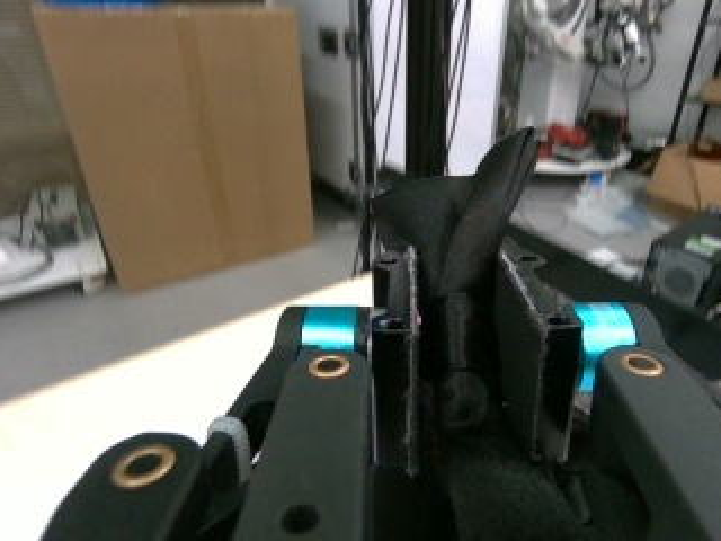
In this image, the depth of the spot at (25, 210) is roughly 204 centimetres.
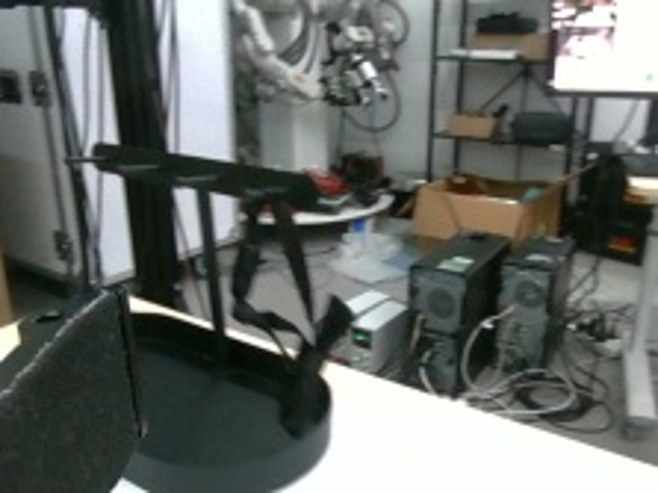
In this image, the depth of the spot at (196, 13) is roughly 241 centimetres.
